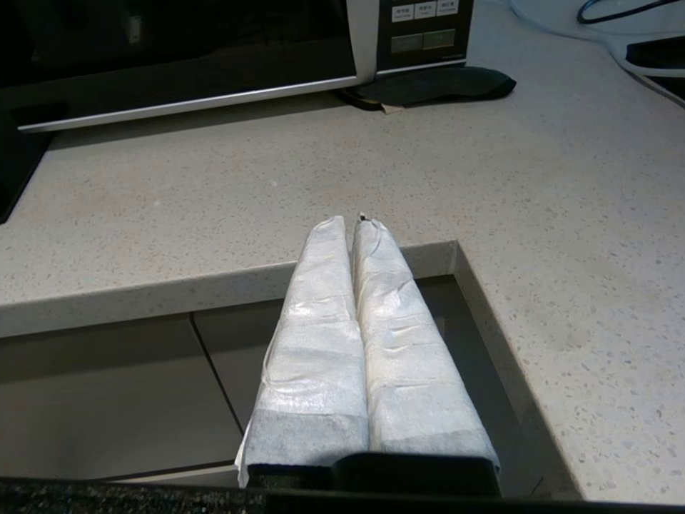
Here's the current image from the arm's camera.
Distance of the spot at pixel 231,146 relative to the spot at pixel 504,158 in centimeters? A rough figure will do. Answer: 26
I'd like the distance from the camera to the spot at pixel 171,140. Answer in centimeters. A rough figure will do. Answer: 48
At what distance from the camera does the spot at pixel 541,176 appear in centimeters? A rough figure will do. Answer: 40
